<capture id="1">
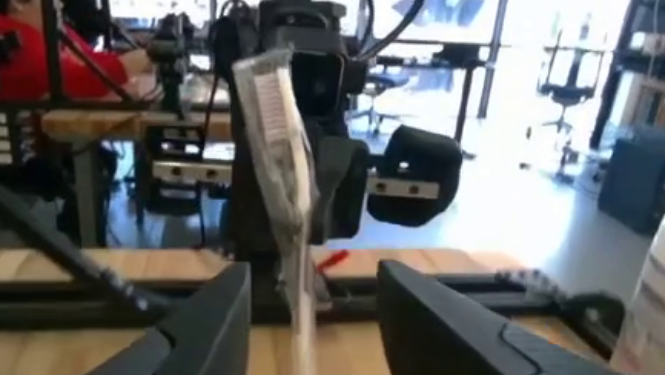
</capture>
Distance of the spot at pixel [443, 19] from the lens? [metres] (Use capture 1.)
4.49 metres.
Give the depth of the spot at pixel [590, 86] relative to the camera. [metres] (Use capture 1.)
4.50 metres.
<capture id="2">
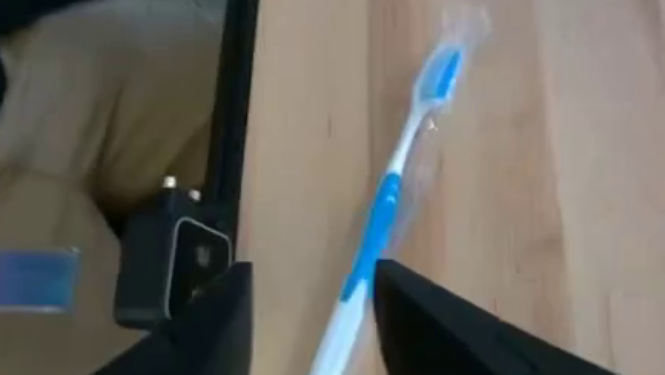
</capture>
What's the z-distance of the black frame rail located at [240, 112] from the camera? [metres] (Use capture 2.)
0.26 metres.
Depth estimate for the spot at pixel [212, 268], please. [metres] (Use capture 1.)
0.64 metres.
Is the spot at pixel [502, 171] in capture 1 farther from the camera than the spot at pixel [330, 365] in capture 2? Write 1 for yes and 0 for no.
1
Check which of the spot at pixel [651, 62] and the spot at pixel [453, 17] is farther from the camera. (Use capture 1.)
The spot at pixel [453, 17].
